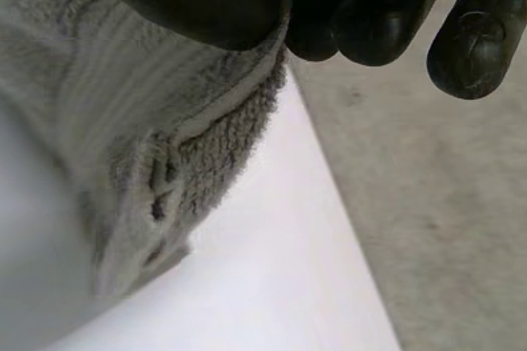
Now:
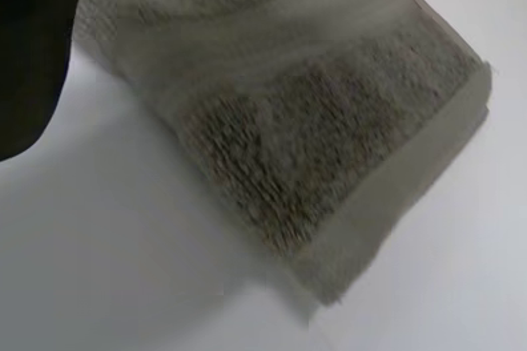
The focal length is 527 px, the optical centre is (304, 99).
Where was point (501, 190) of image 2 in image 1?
[138, 345]
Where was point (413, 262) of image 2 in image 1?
out of view
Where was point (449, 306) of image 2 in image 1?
out of view
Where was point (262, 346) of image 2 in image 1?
out of view
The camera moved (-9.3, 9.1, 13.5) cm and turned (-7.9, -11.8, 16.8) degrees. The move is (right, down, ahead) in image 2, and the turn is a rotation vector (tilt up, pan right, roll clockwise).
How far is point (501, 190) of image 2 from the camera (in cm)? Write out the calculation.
Same point in image 1: (138, 345)
Lens distortion: small
With the camera's turn undone = (138, 345) rotated by (7.9, 11.8, -16.8) degrees = (317, 275)
Disparity in x = 317 - 501 = -184 px
Pixels from centre = 317 - 304 = 13 px
Depth = (focal length * move right - pixels from centre * move ahead) / disparity = (527 * (-9.3) - 13 * 13.5) / (-184) = (-4901.1 - 175.5) / (-184) = -5076.6 / (-184) = 27.6 cm
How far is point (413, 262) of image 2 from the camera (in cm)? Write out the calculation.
Same point in image 1: out of view, so can't triangulate
Depth: about 21.1 cm
